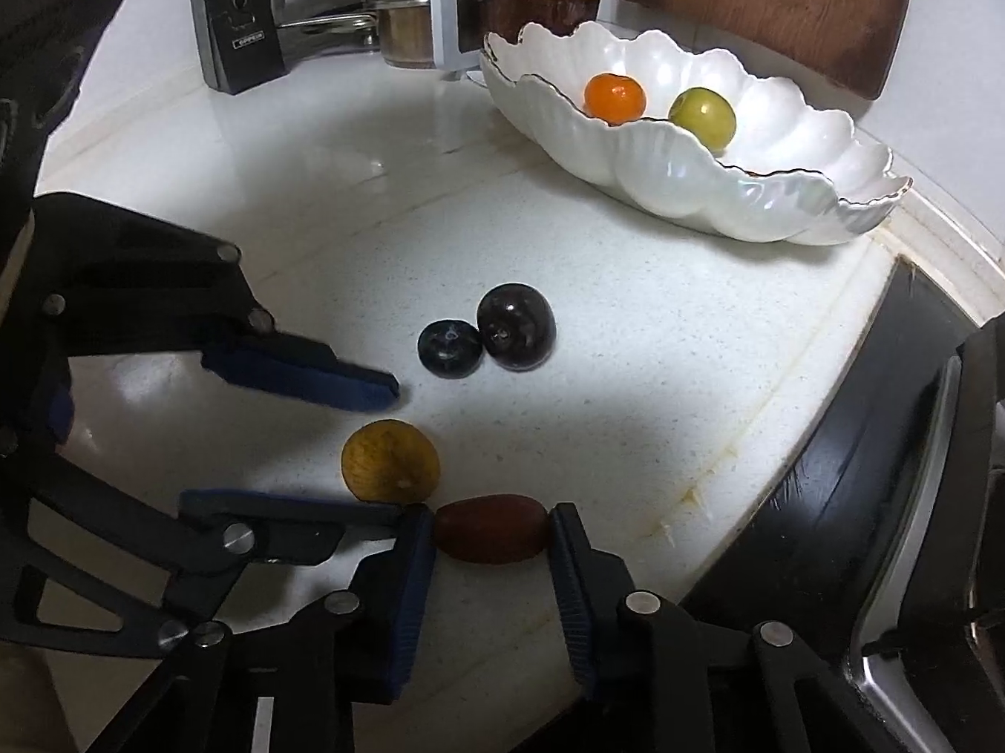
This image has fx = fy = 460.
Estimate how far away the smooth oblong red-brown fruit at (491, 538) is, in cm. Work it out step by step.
Real size: about 1.8 cm
Opposite edges: (491, 495), (491, 564)
Apparent size = 564 - 495 = 69 px
Depth = focal length * real size / apparent size = 460 * 1.8 / 69 = 12.0 cm
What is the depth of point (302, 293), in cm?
18.8
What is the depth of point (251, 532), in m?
0.089
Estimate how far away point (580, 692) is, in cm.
10.1
